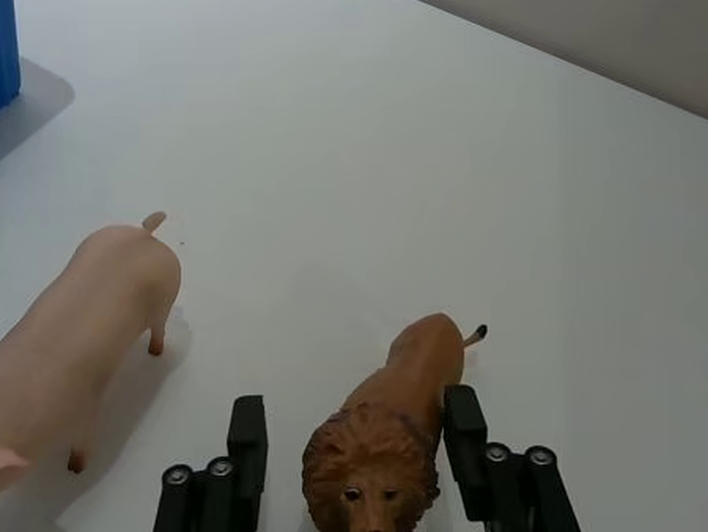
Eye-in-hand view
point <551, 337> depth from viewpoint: 26.2 cm
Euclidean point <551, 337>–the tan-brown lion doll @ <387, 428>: 13.4 cm
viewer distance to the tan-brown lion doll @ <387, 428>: 15.1 cm
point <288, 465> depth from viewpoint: 19.5 cm
